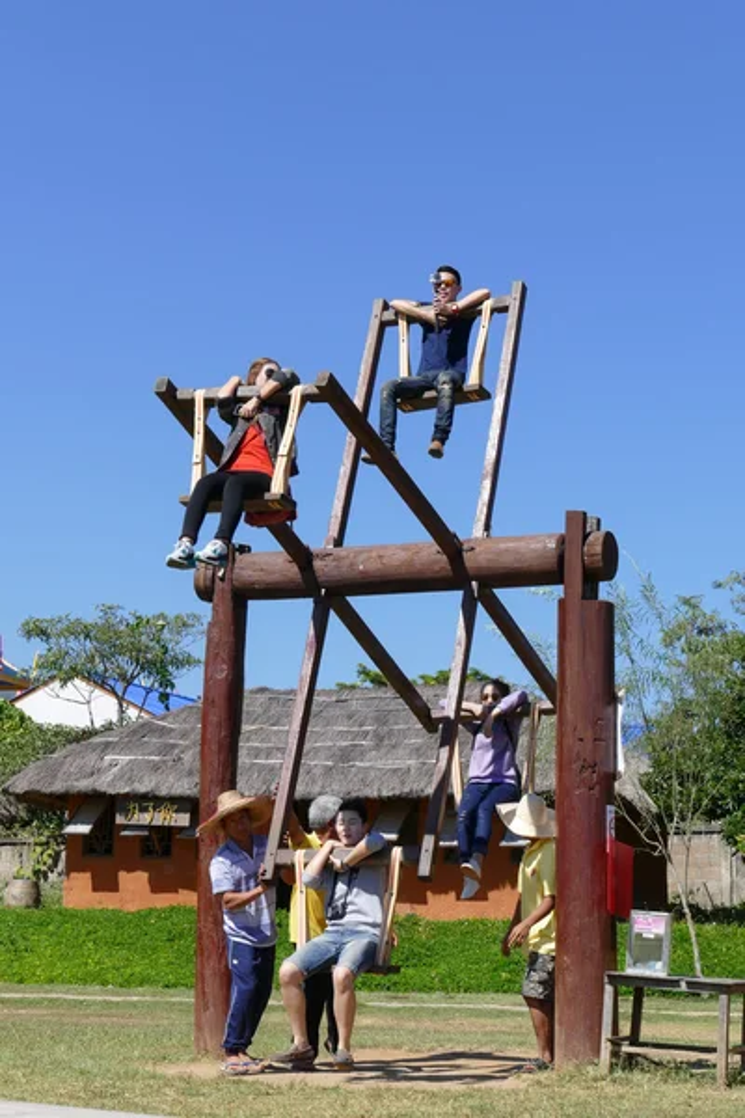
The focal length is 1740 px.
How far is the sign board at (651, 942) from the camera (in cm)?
1053.1
